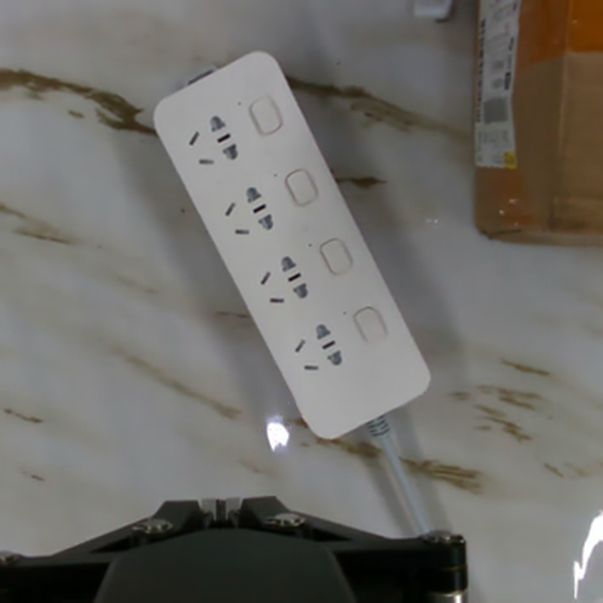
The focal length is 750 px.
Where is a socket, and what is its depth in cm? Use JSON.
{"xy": [235, 134], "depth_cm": 40.4}
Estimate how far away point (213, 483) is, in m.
0.454
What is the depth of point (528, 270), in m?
0.446
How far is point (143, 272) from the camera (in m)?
0.441
